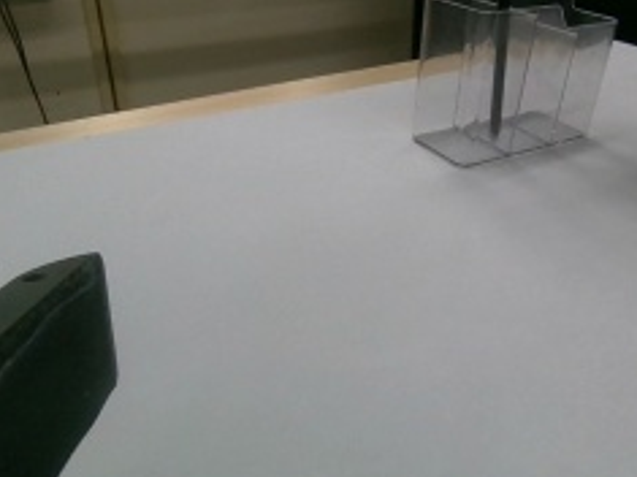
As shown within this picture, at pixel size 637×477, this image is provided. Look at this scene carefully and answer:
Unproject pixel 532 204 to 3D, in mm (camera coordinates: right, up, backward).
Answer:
(128, 20, -348)

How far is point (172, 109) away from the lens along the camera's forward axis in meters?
0.526

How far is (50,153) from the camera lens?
1.298 feet

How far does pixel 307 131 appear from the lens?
43.3cm

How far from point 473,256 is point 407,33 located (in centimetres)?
175.4

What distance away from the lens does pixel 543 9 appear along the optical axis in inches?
13.80

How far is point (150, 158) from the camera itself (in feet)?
1.284

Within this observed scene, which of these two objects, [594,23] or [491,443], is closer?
[491,443]

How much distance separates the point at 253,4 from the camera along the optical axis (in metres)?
1.576

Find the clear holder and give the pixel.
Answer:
[513,74]

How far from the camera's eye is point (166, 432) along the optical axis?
20.8 cm

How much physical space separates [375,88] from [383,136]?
109 mm

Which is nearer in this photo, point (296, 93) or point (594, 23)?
point (594, 23)

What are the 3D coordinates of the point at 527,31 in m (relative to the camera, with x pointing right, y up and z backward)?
(0.126, 0.126, -0.352)

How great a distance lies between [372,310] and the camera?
0.265 m

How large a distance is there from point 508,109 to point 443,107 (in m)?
0.042

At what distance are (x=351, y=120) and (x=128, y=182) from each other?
0.583 ft

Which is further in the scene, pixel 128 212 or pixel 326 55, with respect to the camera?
pixel 326 55
